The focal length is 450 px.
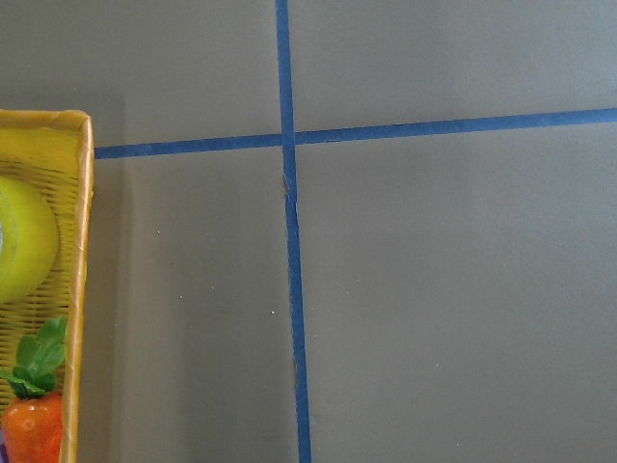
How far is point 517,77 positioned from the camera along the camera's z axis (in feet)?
1.150

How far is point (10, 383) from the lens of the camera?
1.137 ft

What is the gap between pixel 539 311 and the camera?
34.8cm

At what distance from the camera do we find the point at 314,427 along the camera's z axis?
36.1 centimetres

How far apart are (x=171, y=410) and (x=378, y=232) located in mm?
225

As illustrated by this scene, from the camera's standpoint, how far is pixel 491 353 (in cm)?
35.1

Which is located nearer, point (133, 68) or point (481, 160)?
point (481, 160)

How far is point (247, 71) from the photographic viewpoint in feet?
1.207

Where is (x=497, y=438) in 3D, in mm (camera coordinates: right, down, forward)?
(148, 164, 350)

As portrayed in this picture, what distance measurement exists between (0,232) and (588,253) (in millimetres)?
443

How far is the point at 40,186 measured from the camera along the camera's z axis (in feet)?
1.226

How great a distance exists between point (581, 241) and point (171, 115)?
345 millimetres

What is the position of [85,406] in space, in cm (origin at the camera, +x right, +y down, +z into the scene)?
(-18.9, 14.9, 37.5)

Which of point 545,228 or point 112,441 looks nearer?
point 545,228

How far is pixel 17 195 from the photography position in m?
0.342

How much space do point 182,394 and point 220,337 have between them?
0.057 meters

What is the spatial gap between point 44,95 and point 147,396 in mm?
272

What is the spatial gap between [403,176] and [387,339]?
131mm

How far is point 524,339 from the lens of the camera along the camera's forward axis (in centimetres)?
34.9

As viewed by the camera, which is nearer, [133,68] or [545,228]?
[545,228]

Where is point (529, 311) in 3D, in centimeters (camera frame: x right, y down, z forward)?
(17.2, 6.3, 34.9)
